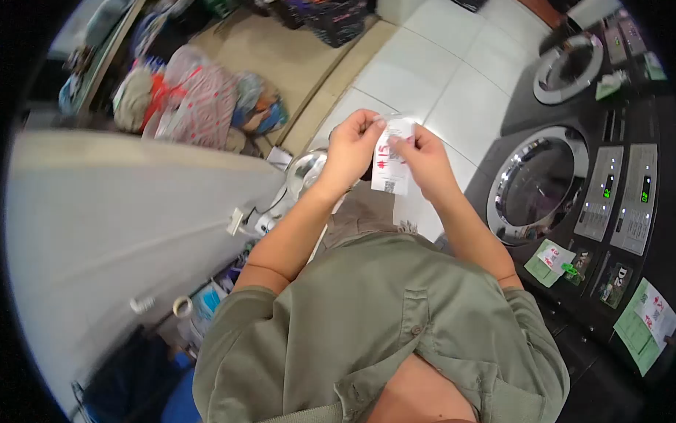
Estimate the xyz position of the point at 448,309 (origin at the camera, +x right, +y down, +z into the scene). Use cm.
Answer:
(11.2, 9.9, 19.5)

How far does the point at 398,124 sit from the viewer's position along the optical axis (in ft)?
0.914

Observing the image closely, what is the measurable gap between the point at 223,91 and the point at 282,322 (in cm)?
92.6

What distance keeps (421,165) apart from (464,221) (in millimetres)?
90

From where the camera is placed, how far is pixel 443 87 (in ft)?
3.544

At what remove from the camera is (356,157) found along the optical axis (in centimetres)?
28.0

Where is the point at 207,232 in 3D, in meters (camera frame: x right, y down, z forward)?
(-0.552, 0.084, 0.836)

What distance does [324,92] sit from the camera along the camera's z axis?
1143mm

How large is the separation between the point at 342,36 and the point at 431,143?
1157 mm

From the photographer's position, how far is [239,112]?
3.078ft

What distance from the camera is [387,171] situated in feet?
1.038

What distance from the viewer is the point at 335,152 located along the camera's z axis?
280 millimetres

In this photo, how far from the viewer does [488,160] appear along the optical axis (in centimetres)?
100.1

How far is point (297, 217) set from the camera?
0.298 m

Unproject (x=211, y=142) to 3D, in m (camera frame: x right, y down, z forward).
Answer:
(-0.535, -0.290, 0.812)
